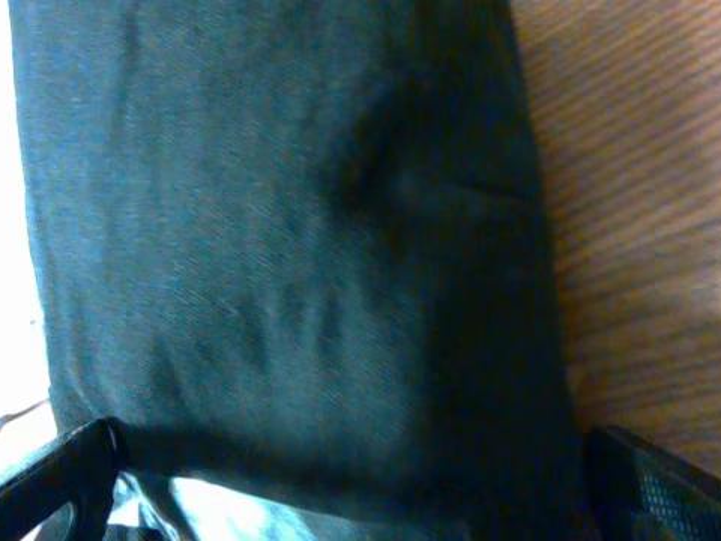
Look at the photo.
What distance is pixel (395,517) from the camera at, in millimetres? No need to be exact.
About 90 millimeters
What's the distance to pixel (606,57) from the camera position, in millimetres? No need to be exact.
About 106 millimeters
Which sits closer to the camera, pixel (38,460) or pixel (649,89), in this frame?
Pixel (38,460)
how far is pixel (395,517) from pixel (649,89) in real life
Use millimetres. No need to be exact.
About 100 millimeters
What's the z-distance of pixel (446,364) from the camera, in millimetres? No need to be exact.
About 91 millimeters
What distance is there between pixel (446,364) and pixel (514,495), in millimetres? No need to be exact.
About 28 millimeters
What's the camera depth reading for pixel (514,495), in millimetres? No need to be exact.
About 92 millimeters
